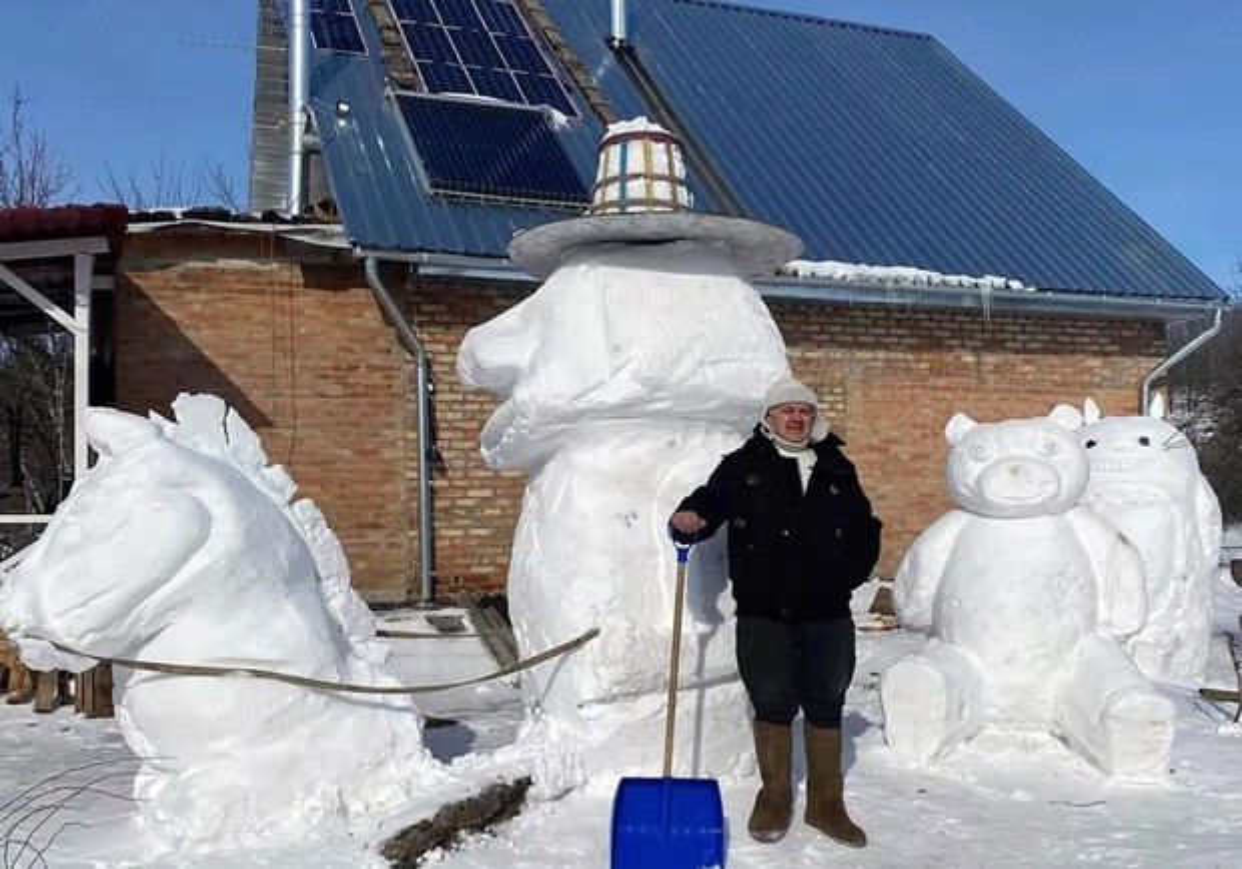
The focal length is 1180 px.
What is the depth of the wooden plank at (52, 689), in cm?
591.0
